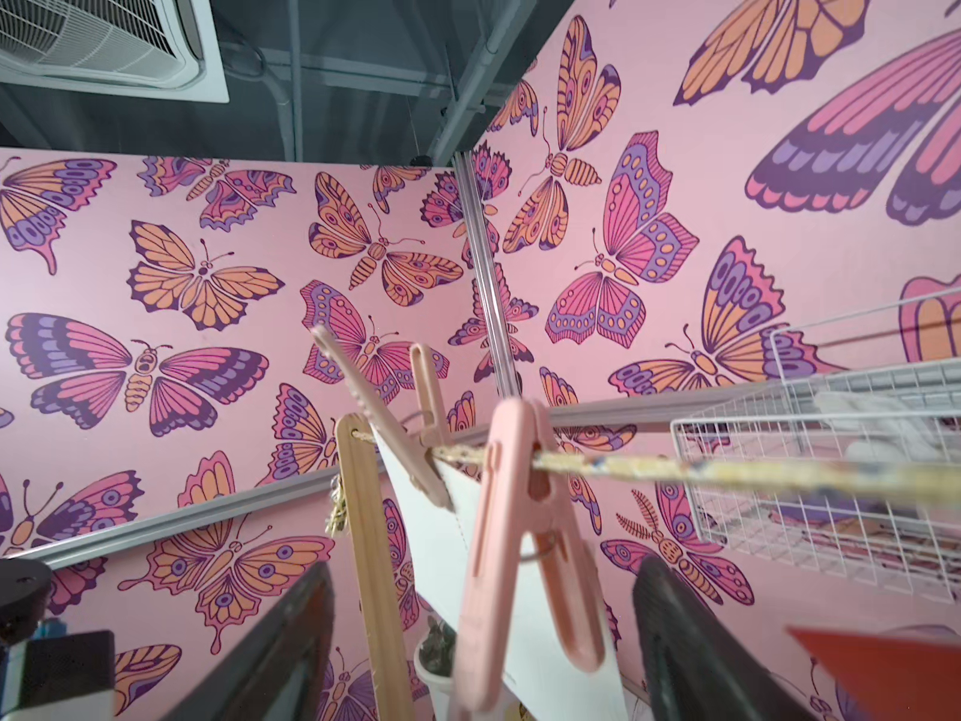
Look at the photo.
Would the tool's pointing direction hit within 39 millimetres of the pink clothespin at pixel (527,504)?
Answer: yes
